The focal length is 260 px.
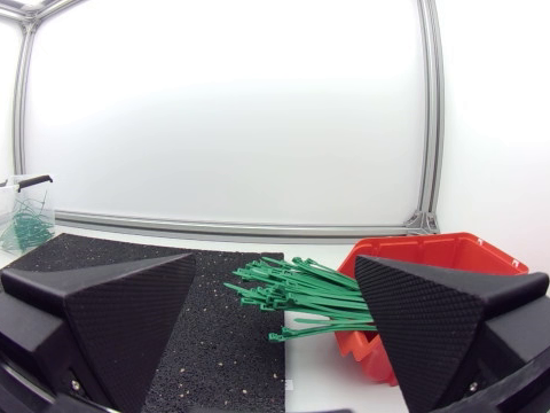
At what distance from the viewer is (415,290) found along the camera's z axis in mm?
63

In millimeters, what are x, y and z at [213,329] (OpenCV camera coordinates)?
(-78, 158, 300)

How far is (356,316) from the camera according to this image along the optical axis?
0.249m

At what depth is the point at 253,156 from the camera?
60.6 centimetres

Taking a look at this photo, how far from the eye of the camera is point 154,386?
0.654 ft

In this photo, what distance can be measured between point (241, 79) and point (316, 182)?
30.7 centimetres

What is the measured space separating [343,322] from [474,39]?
58.1 cm

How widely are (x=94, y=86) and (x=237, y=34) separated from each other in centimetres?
43.9

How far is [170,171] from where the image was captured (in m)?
0.620

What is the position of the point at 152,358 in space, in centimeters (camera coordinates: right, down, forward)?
(-4.0, 5.1, 6.8)

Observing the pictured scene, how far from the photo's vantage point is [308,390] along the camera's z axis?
8.78 inches

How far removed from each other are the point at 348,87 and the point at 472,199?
0.380 m

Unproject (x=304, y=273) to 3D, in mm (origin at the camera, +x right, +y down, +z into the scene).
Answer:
(35, 80, 303)

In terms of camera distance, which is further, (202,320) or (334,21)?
(334,21)

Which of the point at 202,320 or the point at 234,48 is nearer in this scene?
the point at 202,320

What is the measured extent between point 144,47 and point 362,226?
29.10 inches

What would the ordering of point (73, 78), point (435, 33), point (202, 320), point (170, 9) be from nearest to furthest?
point (202, 320)
point (435, 33)
point (170, 9)
point (73, 78)

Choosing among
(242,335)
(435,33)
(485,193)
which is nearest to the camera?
(242,335)

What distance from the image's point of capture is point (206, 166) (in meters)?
0.616

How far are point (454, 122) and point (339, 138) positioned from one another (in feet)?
0.943

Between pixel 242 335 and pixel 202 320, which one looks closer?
pixel 242 335

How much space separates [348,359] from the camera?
26.4 centimetres

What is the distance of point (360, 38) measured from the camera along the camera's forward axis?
518mm
